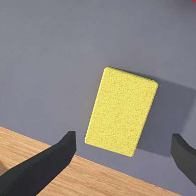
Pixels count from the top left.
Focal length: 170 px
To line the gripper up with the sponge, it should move 0.4 cm left and 0.3 cm up.
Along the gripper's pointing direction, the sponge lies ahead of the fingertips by 8.0 cm.
